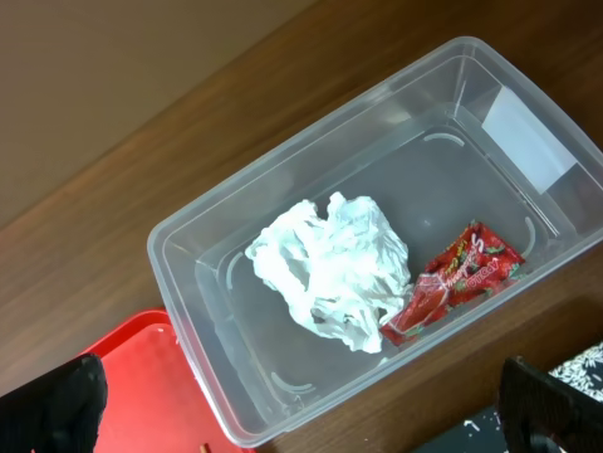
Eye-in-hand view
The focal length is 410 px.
Input: Planning a pinch grasp on the napkin: how wide is it in cm? Roughly is fine. Just the number.
Output: 12
Input: What is the distance between the camera and the napkin in cm? Roughly is fine. Just the number.
Output: 36
